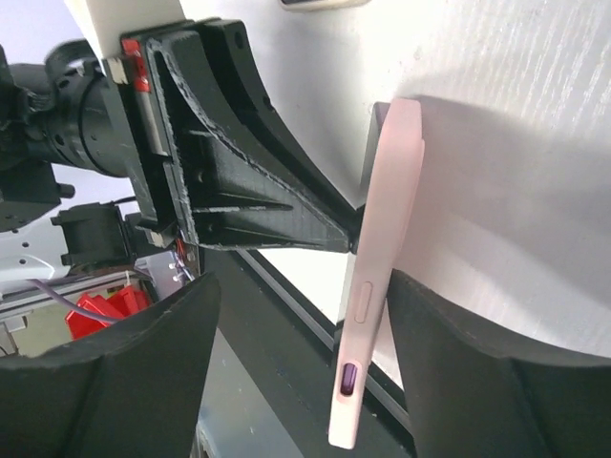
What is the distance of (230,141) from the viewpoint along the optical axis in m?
0.156

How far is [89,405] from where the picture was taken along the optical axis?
0.059 meters

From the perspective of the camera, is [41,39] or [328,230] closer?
[328,230]

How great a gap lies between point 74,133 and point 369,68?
14.8cm

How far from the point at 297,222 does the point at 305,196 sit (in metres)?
0.016

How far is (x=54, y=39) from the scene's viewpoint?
60.9 cm

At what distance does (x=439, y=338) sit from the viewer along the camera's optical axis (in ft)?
0.291

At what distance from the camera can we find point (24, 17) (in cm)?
57.8

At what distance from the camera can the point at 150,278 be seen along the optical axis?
0.823 m

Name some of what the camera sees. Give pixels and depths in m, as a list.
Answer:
- pink case (387, 219): 0.111 m

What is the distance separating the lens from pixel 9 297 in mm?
710

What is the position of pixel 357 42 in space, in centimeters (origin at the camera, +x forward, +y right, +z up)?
(17.9, 2.5, 9.3)

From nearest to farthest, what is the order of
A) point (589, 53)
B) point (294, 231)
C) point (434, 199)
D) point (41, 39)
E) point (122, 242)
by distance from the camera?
point (589, 53) → point (434, 199) → point (294, 231) → point (122, 242) → point (41, 39)

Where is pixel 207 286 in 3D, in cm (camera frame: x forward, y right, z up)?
(12.8, -3.4, -1.8)

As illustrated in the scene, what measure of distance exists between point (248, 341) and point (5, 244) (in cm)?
27.3

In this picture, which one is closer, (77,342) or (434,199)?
(77,342)

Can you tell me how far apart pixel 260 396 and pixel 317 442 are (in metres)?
0.114

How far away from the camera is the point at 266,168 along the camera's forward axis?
164 millimetres
